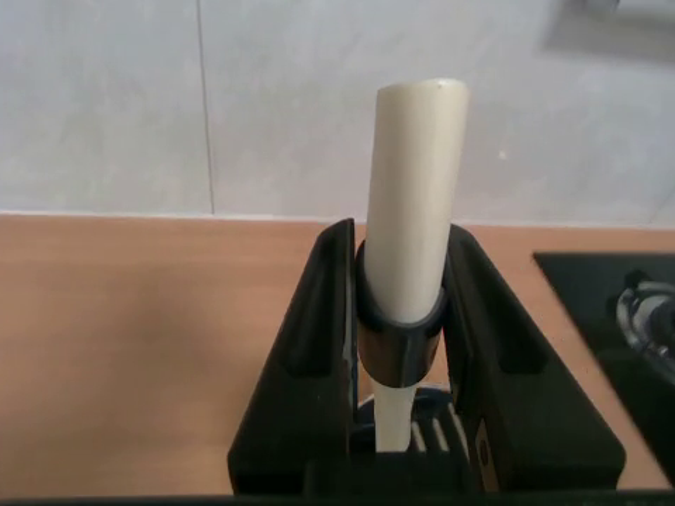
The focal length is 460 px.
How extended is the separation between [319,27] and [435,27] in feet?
0.426

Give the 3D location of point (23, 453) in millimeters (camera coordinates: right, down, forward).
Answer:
(-264, 169, 386)

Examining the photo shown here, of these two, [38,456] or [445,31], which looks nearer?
[38,456]

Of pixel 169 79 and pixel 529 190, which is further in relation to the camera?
pixel 529 190

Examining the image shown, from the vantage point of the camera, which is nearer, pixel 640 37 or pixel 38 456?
pixel 38 456

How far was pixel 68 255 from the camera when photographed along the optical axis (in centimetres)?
54.8

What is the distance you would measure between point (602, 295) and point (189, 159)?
0.614 meters

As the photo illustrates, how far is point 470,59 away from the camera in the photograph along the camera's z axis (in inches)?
21.01

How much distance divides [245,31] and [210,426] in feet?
1.319

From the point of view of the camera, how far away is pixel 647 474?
18.02 inches

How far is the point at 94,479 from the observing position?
379 millimetres

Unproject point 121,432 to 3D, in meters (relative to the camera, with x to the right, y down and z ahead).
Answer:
(-0.193, 0.161, 0.410)

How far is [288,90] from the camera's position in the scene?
53.6 centimetres

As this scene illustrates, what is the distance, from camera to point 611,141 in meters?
0.652

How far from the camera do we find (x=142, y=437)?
40.9 centimetres

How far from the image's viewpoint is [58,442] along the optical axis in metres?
0.397

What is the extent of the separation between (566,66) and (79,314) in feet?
2.114
